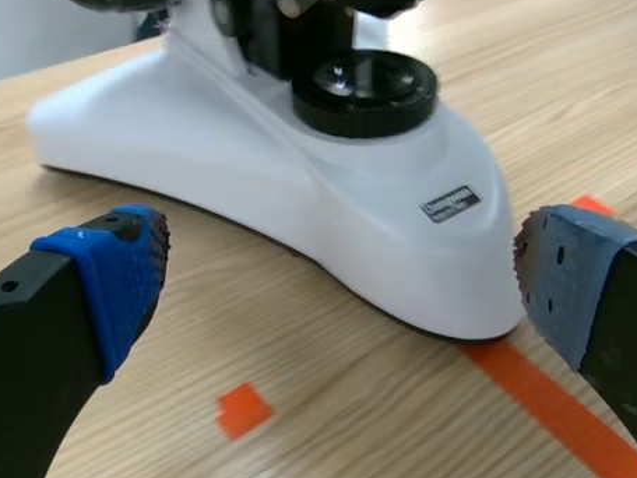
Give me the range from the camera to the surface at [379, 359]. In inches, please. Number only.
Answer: 9.2
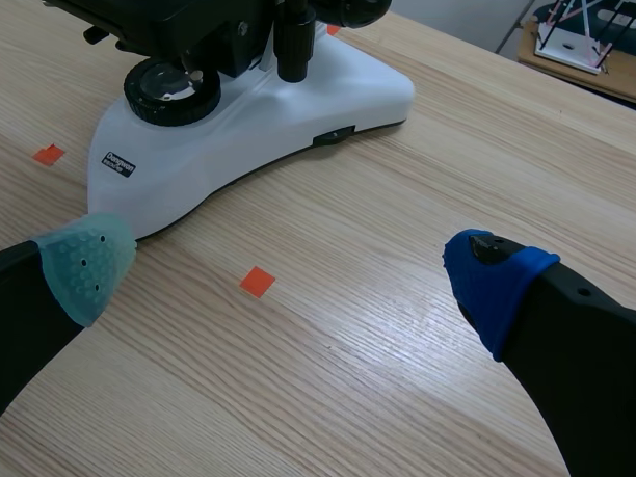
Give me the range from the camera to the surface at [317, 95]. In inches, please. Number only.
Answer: 12.9
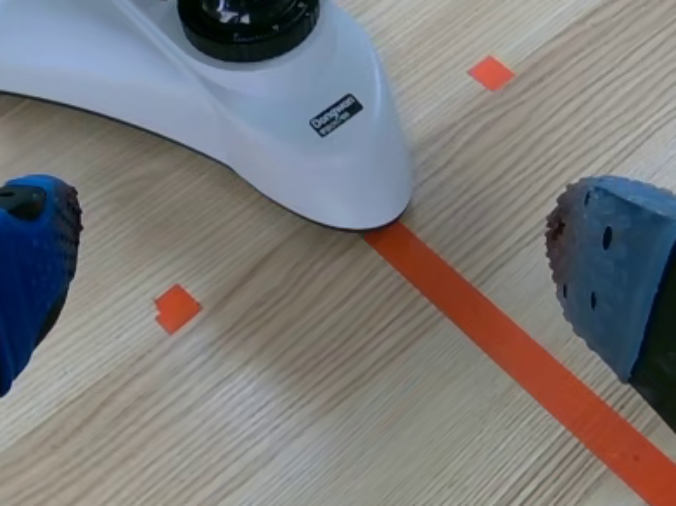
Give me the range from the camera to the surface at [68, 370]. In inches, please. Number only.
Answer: 11.9
